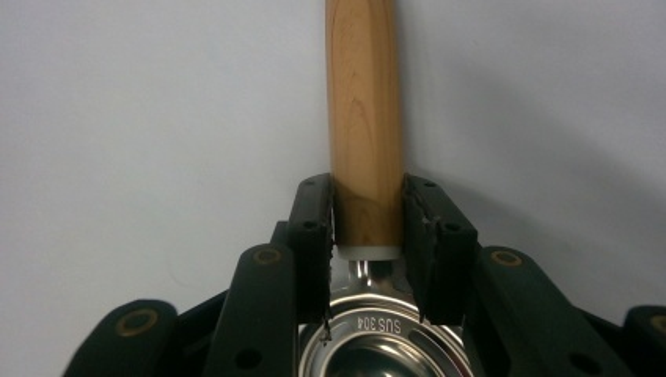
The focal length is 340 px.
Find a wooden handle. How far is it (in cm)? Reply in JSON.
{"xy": [363, 95], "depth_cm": 9.2}
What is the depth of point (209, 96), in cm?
13.5
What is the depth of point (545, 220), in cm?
10.5
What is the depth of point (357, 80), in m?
0.093
